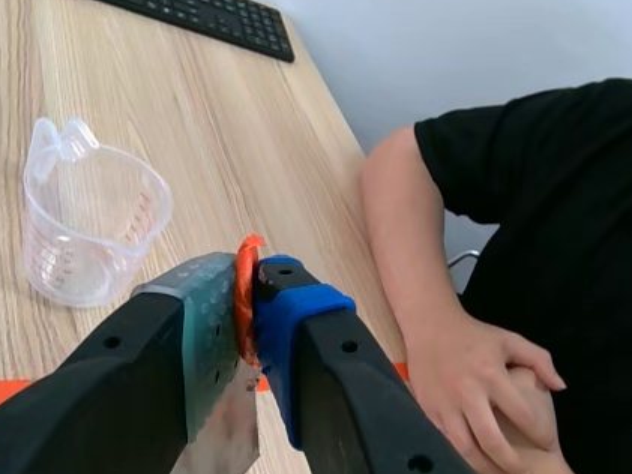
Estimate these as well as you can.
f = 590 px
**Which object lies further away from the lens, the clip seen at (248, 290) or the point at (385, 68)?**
The point at (385, 68).

